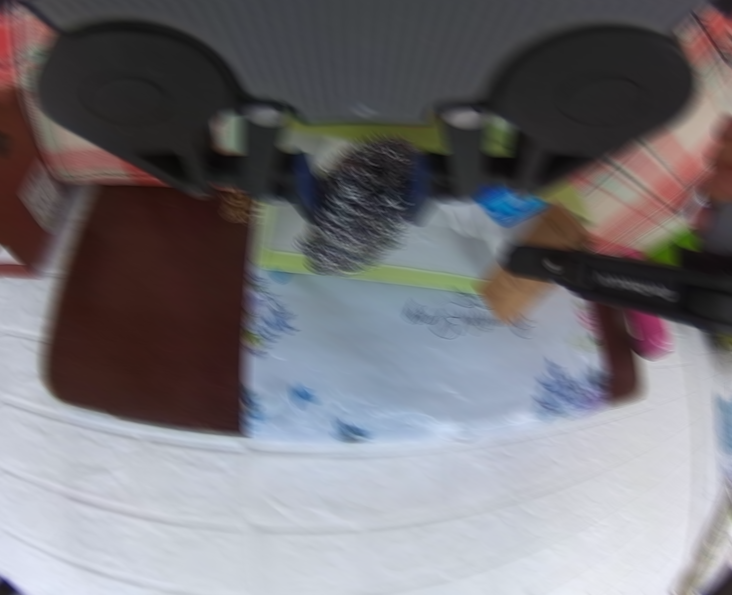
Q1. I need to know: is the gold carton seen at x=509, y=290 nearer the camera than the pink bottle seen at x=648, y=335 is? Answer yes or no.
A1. Yes.

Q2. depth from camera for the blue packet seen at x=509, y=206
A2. Roughly 27.9cm.

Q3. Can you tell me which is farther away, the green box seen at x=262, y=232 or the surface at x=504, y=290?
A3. The green box seen at x=262, y=232.

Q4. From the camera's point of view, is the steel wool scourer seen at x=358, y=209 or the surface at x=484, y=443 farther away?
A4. The surface at x=484, y=443.

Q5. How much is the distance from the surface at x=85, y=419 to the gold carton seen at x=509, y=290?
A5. Roughly 37.4cm.

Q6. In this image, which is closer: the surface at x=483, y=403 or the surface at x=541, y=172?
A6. The surface at x=541, y=172.

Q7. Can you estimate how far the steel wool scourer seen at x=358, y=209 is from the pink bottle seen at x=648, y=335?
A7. Roughly 58.1cm.

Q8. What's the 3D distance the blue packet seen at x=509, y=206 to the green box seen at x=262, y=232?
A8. Roughly 21.5cm.

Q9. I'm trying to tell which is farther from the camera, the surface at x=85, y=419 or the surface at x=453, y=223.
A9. The surface at x=453, y=223.

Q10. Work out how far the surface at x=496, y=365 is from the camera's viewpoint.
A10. Roughly 35.7cm.

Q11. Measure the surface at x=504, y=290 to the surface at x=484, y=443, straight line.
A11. Roughly 22.8cm.

